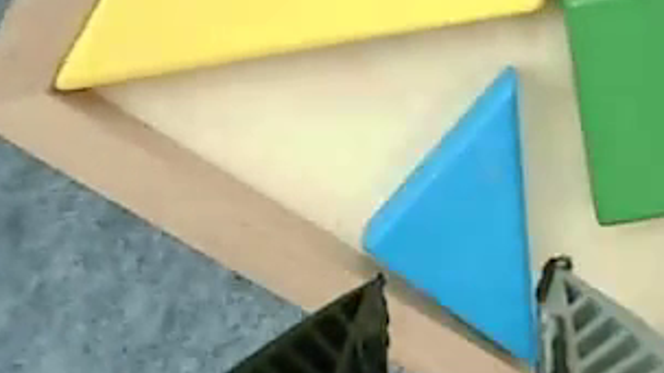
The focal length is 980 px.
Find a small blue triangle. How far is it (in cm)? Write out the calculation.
Position in the image: (464, 219)
Edges: (366, 229), (525, 217)
Span in the image = √((525 - 366)² + (229 - 217)²) = 159 px
Actual span ≈ 2.4 cm
Depth = focal length · actual span / span in the image = 980 · 2.4 / 159 = 14.8 cm
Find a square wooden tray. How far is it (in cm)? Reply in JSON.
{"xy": [182, 190], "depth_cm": 14.4}
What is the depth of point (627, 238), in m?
0.15
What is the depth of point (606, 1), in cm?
12.9
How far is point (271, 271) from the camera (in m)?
0.15
